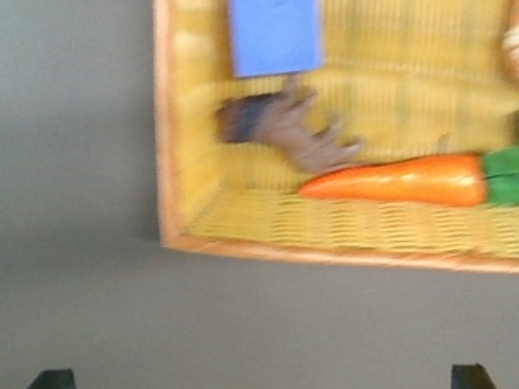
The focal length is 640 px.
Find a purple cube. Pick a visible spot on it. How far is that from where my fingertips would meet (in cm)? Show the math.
Where the fingertips would meet: pixel (266, 376), depth ≈ 16.4 cm
Purple cube: pixel (274, 17), depth ≈ 43.8 cm
Forward = object depth − fingertip depth = 43.8 − 16.4 = 27.4 cm
Right of the fingertips ≈ -1.3 cm
Down from the fingertips ≈ -14.7 cm
Straight-line distance = √(forward² + right² + down²) = √(27.4² + (-1.3)² + (-14.7)²) = 31.1 cm
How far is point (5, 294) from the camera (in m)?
0.535
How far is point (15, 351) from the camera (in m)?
0.543
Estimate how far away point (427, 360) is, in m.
0.550
